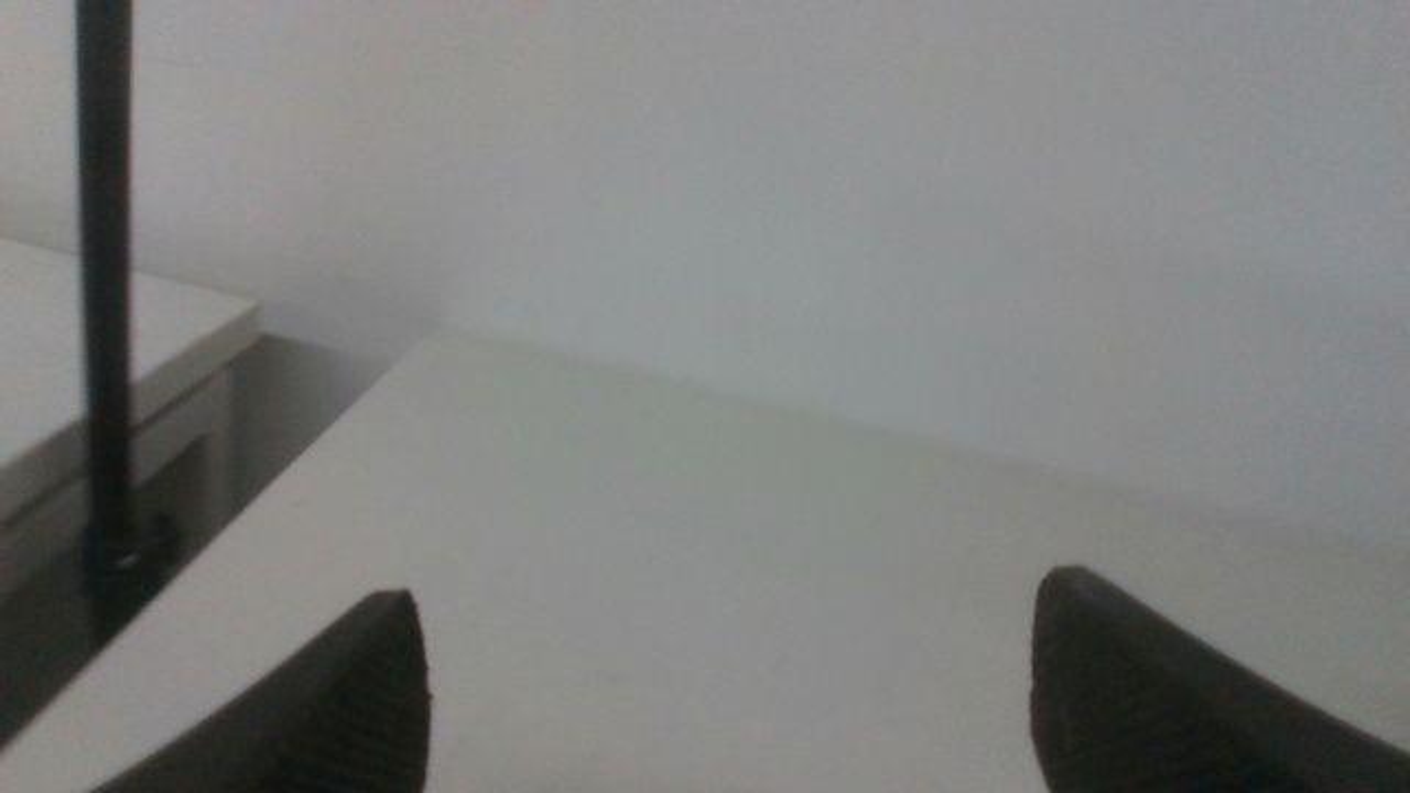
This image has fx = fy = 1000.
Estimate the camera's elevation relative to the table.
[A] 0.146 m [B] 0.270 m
B
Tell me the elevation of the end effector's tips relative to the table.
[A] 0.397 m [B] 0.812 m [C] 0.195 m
C
